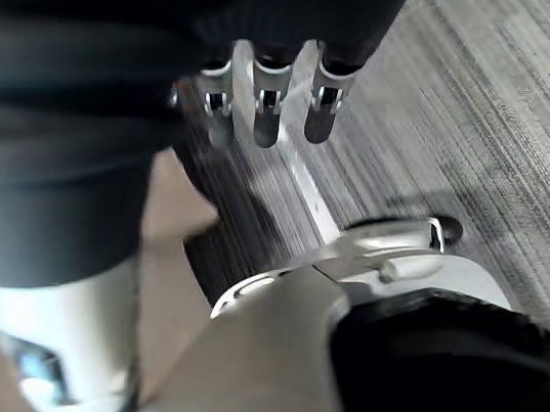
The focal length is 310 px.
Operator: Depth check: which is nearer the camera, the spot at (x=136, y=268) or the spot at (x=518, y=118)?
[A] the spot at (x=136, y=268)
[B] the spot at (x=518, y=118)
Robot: A
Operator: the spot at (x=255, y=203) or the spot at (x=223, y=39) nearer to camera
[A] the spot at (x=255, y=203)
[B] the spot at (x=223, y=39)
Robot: B
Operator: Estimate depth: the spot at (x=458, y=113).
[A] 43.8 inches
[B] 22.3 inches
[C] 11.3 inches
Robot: B
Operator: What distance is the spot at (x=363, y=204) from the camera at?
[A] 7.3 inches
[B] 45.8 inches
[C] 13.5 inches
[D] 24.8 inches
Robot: D
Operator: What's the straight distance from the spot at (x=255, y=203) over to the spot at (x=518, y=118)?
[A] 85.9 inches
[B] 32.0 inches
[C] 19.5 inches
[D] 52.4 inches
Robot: C
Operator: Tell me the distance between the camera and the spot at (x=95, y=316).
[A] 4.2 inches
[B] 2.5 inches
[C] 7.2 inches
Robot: B
